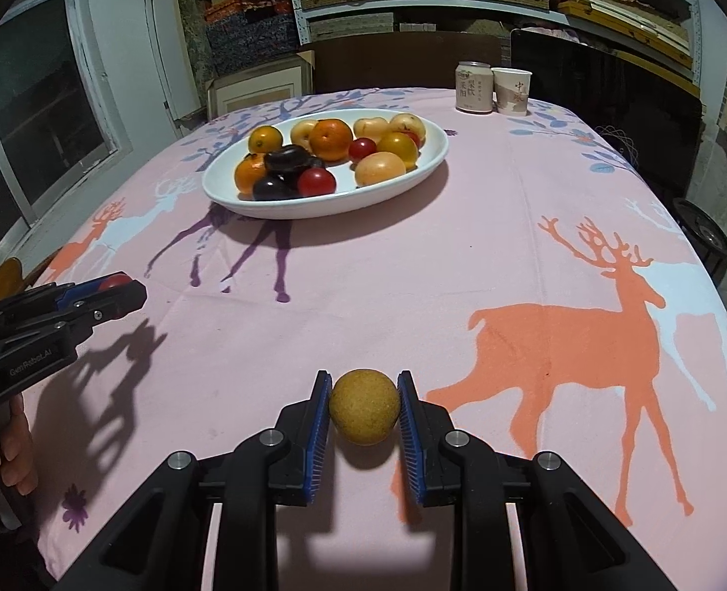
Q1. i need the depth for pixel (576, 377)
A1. About 13.1cm.

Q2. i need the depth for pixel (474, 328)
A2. About 16.3cm.

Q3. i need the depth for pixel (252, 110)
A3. About 60.5cm.

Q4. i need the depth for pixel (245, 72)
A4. About 117.4cm.

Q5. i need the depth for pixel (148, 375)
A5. About 16.5cm.

